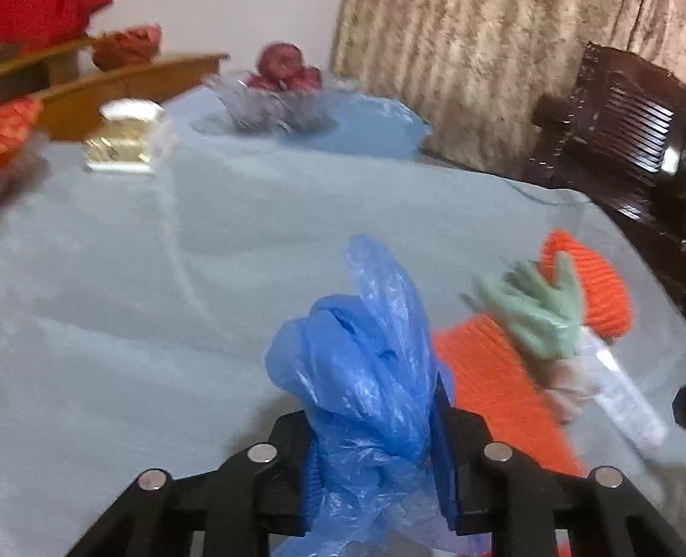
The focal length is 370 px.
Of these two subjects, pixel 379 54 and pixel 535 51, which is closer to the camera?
pixel 535 51

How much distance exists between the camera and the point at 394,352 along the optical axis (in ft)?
0.320

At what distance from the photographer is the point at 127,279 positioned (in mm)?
258

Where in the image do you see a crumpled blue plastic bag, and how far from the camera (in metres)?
(360, 359), 0.092 metres

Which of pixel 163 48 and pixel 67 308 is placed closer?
pixel 67 308

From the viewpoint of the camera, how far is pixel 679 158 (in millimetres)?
1113

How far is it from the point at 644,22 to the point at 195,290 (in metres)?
2.155

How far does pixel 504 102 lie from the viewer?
177.7 cm

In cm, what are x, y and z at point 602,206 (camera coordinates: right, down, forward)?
(88.1, -25.7, 102.6)

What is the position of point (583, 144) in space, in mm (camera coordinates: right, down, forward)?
(1109, -644, 1389)

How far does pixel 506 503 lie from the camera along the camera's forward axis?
0.057 m

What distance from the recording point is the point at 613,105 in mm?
1262

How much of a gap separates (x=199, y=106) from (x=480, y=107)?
170.9cm

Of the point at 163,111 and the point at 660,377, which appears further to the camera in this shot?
the point at 163,111

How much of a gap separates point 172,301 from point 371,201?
233mm

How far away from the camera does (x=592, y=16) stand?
119.6 centimetres

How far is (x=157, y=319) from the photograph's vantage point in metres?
0.232

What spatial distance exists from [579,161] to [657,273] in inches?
27.61
